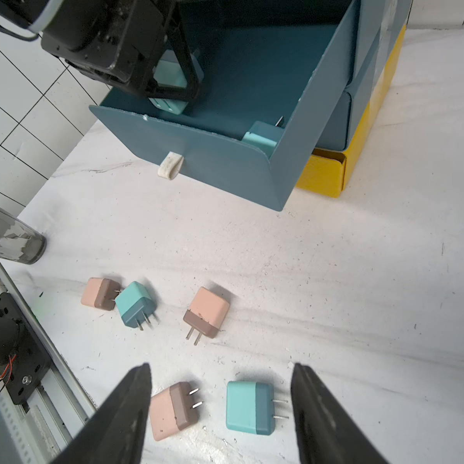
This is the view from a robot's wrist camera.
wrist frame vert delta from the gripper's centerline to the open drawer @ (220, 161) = Up: 0.050 metres.
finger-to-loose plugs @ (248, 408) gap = 0.199 metres.
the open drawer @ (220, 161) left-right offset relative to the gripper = Left: 0.002 metres.
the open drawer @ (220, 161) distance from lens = 0.173 metres.
